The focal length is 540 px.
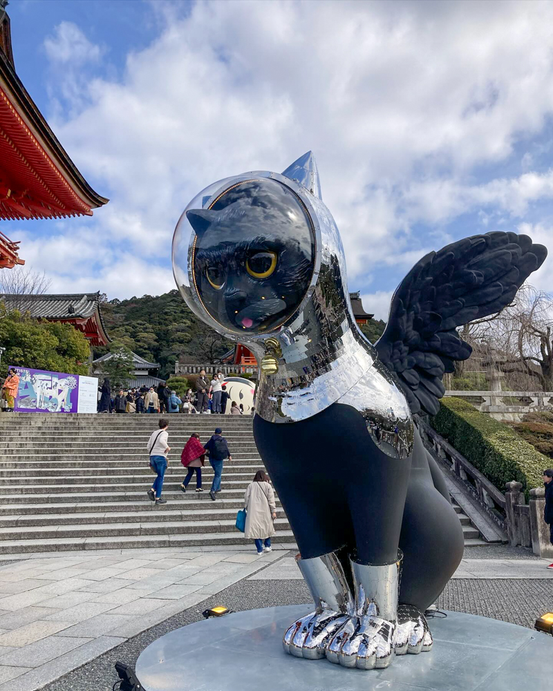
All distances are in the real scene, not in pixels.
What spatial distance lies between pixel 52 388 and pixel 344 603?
14.7m

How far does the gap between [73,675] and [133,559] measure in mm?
4037

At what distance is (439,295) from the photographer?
267cm

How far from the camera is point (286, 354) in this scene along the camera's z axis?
2.23 m

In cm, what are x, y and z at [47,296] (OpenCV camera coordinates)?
(-1332, -287, 3131)

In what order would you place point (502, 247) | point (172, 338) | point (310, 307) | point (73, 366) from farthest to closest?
1. point (172, 338)
2. point (73, 366)
3. point (502, 247)
4. point (310, 307)

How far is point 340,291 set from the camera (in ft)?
7.61

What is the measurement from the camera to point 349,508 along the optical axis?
2.30 meters

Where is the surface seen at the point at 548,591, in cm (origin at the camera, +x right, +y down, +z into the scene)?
(272, 246, 538)

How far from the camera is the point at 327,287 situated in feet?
7.34

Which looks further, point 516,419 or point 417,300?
point 516,419

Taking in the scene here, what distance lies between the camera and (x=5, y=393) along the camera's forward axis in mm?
14258

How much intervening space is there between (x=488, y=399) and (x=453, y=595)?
37.3 ft

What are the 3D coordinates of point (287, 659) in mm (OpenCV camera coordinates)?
(48, 1314, 2252)

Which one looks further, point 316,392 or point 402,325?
point 402,325

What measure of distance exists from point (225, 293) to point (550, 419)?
1477 cm

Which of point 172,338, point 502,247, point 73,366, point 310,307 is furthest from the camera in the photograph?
point 172,338

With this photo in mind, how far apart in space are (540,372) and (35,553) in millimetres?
15129

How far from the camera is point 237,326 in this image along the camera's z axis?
2119 millimetres

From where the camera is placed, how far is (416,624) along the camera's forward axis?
2.36 meters

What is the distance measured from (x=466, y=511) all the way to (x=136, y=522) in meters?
5.41

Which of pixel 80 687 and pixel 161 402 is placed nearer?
pixel 80 687

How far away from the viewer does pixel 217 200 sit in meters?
2.17
